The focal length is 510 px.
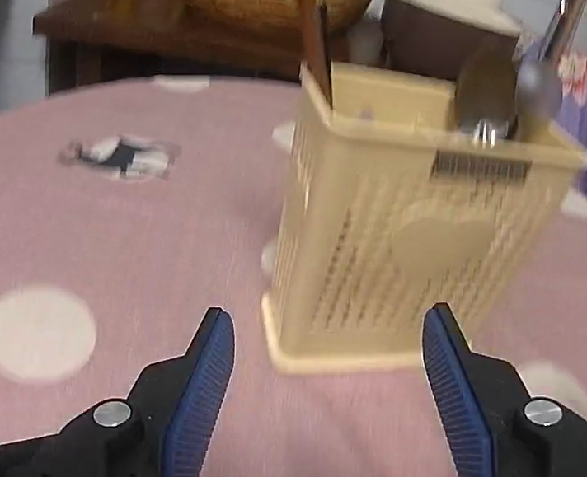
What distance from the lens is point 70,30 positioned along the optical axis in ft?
2.44

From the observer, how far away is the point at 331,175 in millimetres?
207

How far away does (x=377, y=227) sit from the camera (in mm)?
227

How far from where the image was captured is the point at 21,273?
0.30 meters

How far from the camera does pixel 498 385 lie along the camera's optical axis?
0.285 ft

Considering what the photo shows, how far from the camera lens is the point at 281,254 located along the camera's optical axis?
11.29 inches

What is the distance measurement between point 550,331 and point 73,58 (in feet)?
3.10

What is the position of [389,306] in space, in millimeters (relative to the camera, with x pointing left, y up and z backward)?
(-51, -37, -268)

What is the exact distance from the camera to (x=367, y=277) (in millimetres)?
248

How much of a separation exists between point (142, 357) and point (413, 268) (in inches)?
6.17

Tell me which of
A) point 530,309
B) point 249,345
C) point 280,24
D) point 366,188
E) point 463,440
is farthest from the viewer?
point 280,24

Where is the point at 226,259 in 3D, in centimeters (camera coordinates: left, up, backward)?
(4.7, -1.5, -35.5)

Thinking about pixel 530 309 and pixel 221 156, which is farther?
pixel 221 156

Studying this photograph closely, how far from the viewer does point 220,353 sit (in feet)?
0.38

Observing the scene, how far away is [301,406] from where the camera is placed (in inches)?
10.60

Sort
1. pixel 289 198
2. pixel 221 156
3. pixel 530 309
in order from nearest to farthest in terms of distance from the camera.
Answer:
pixel 289 198, pixel 530 309, pixel 221 156

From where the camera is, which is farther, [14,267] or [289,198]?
[14,267]

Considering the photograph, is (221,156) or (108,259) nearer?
(108,259)

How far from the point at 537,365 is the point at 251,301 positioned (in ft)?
0.67

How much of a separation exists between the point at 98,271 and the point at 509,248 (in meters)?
0.25

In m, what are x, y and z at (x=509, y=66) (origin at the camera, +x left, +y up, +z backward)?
(-0.114, 0.090, -0.239)

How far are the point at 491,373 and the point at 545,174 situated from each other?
16.8 centimetres

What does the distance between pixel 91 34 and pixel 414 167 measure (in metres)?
0.73
